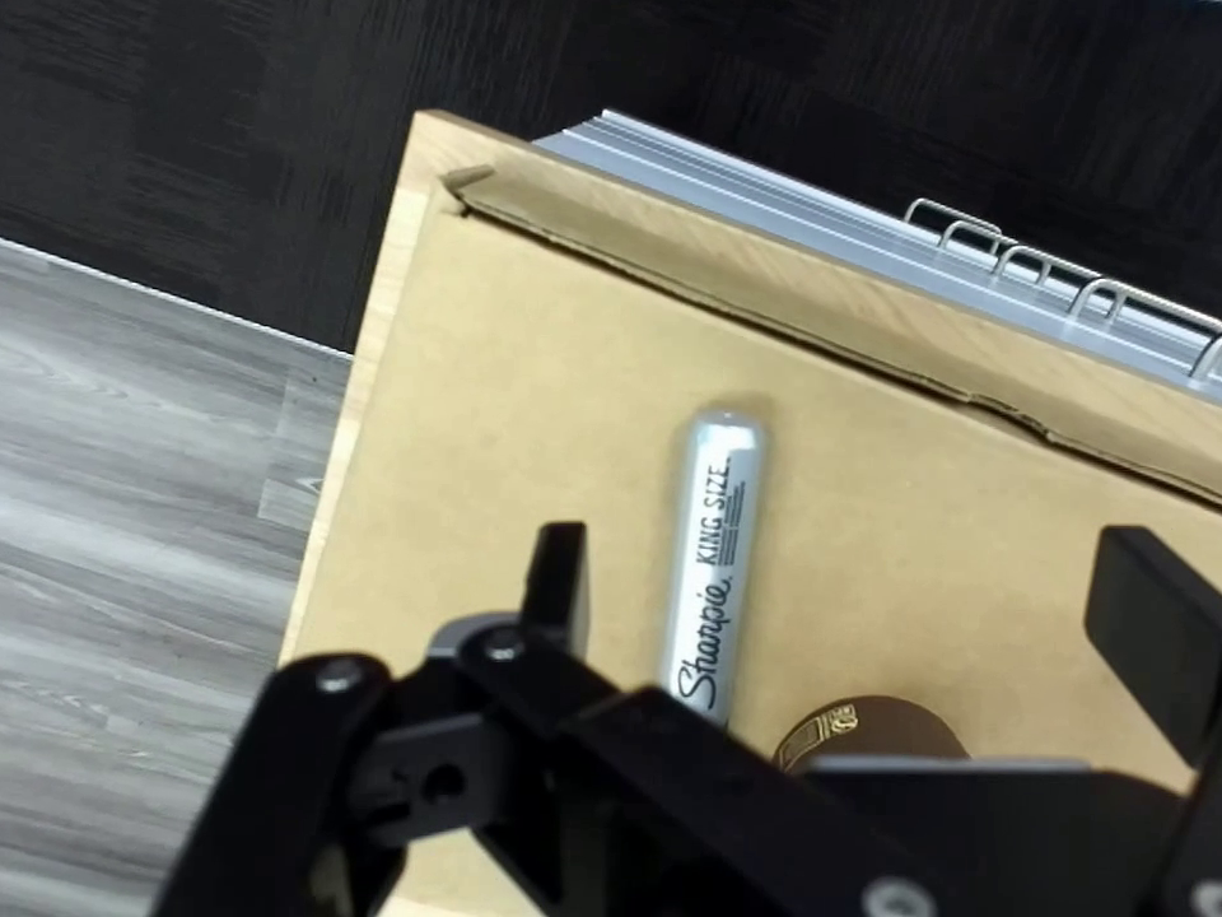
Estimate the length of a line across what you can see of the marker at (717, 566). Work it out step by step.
Real size ≈ 2.0 cm
Endpoints: (674, 561), (747, 571)
Apparent size = √((747 - 674)² + (571 - 561)²) = 74 px
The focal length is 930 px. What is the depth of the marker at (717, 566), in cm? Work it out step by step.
Distance = focal length × real size / apparent size = 930 × 2.0 / 74 = 25.1 cm
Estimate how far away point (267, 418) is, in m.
1.252
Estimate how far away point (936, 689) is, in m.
0.279
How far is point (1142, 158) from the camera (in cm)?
117.2
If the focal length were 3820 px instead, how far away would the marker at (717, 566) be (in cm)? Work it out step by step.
Distance = focal length × real size / apparent size = 3820 × 2.0 / 74 = 103.2 cm
